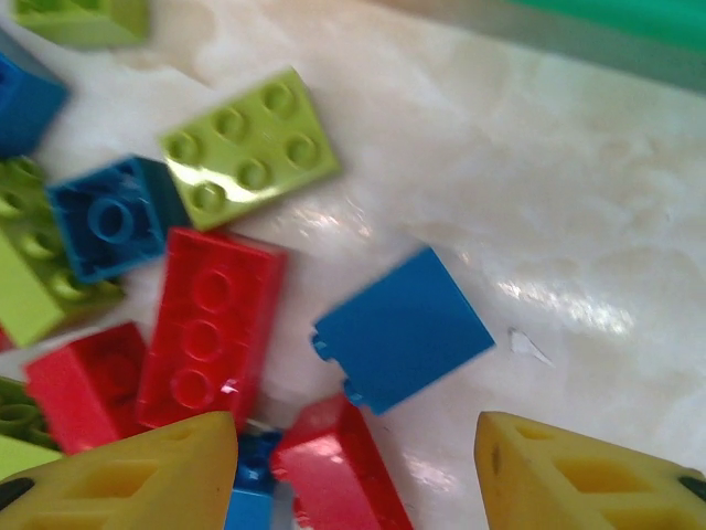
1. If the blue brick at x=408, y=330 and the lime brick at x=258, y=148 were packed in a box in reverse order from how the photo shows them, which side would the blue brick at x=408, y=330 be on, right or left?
left
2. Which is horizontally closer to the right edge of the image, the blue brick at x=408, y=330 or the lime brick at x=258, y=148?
the blue brick
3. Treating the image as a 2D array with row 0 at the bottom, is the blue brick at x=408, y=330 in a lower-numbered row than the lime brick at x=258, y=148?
yes
